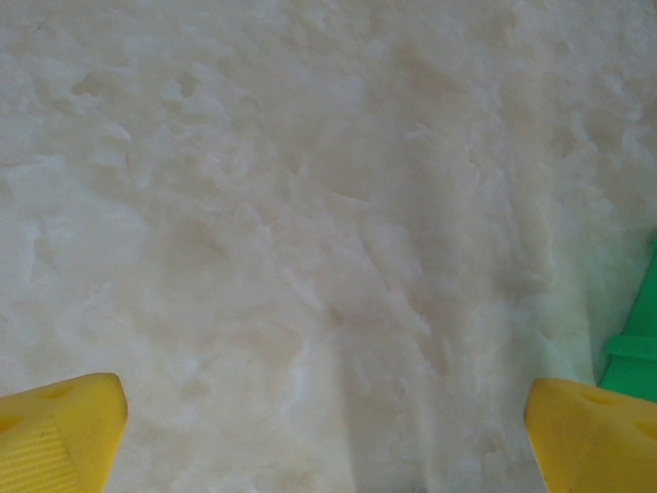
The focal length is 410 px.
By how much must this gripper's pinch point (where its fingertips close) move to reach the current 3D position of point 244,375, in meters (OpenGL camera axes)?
(-0.039, -0.029, -0.109)

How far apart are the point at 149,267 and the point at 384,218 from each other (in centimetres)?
13.0

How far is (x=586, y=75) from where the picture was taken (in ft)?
0.99

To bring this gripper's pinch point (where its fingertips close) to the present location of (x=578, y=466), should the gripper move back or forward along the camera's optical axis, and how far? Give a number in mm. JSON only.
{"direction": "back", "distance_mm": 17}

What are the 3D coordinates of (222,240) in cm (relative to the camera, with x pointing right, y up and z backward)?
(-5.1, 0.5, -20.9)

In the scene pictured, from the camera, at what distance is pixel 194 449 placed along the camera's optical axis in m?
0.19

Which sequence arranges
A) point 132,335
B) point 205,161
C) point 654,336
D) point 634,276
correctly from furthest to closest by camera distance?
point 634,276
point 654,336
point 205,161
point 132,335

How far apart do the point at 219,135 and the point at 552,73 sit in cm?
24.6

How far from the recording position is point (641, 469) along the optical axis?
0.204ft

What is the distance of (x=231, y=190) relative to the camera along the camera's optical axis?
0.21 meters

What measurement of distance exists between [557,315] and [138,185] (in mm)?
266

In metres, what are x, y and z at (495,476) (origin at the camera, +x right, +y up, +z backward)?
(0.102, -0.132, -0.234)

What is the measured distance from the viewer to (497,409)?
0.789 ft

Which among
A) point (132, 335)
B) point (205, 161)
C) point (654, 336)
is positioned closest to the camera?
point (132, 335)

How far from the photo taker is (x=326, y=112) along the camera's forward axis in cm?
23.6

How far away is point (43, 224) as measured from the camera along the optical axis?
187 millimetres

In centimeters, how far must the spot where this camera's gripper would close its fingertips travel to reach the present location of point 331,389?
12.6

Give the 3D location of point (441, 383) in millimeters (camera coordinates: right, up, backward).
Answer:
(69, -77, -233)

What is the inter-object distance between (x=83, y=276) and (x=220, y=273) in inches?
2.47

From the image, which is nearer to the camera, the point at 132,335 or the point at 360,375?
the point at 132,335

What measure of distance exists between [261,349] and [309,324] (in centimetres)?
2.8

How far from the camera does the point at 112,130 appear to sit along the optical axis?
0.660 ft

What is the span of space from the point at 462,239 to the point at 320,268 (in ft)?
0.31

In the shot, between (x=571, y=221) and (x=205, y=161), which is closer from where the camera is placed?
(x=205, y=161)

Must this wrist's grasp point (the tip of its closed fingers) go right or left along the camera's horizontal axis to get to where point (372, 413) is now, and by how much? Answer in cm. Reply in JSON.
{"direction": "right", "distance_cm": 2.7}

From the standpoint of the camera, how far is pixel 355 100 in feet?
0.80

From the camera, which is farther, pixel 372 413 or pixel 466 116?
pixel 466 116
